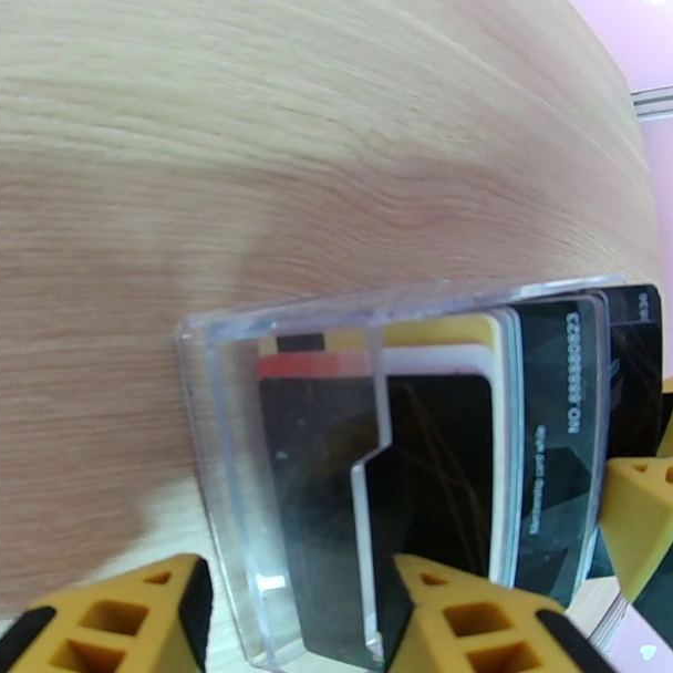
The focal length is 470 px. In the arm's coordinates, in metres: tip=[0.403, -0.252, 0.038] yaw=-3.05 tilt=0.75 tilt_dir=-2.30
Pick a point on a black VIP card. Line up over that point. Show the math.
Black VIP card: pixel (559, 330)
Where the gripper would land: (237, 534)
Offset right in the image ≈ 0.045 m
Offset up in the image ≈ 0.051 m
Image right, in the arm's axes = (cos(yaw), sin(yaw)) = (cos(-3.05), sin(-3.05)) = (-0.996, -0.091)
Image up, in the arm's axes = (-sin(yaw), cos(yaw)) = (0.091, -0.996)
Move = offset right × image right + offset up × image up = 0.045 × (-0.996, -0.091) + 0.051 × (0.091, -0.996) = (-0.040, -0.055) m
Target = tip + move = (0.403, -0.252) + (-0.040, -0.055) = (0.363, -0.307) m
Distance to move = √((-0.040)² + (-0.055)²) = 0.068 m
Lined up already (within 0.02 m)? 0.068 ≥ 0.02, so no
